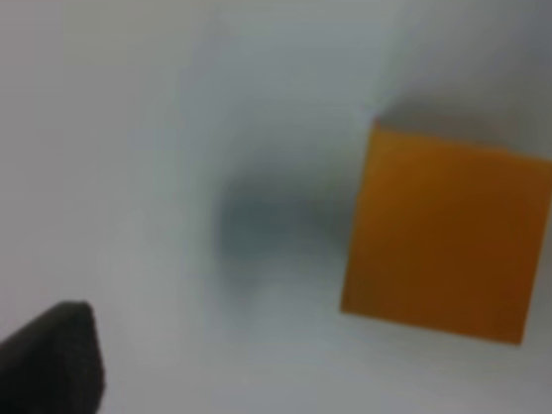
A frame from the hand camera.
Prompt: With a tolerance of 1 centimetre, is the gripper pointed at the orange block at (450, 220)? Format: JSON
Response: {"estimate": false}

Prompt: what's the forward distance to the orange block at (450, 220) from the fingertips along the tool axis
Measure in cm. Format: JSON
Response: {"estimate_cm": 1.9}

